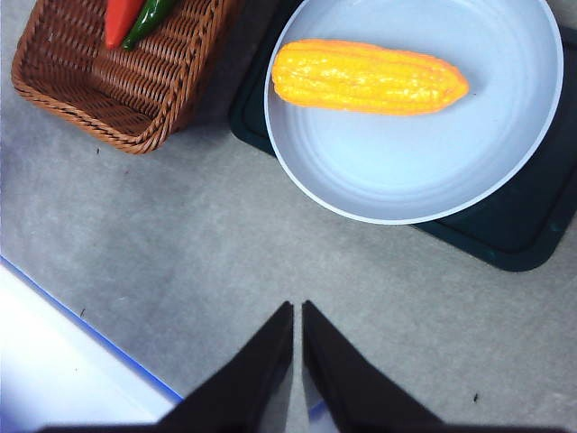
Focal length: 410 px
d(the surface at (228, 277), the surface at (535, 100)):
25.7 centimetres.
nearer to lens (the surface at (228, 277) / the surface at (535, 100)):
The surface at (535, 100).
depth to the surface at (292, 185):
33.1 centimetres.
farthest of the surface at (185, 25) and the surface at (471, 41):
The surface at (185, 25).
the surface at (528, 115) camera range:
26.3 centimetres.
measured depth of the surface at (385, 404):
6.9 centimetres.
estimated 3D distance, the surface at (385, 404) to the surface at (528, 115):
25.5 centimetres.
